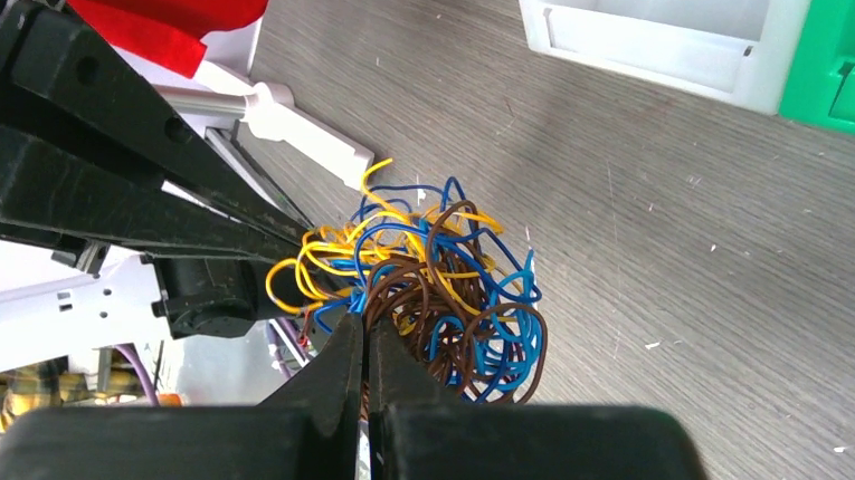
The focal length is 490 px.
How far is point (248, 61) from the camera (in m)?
0.579
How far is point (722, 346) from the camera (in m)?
0.228
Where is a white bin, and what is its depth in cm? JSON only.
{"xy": [705, 42], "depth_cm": 18.8}
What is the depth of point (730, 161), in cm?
22.1
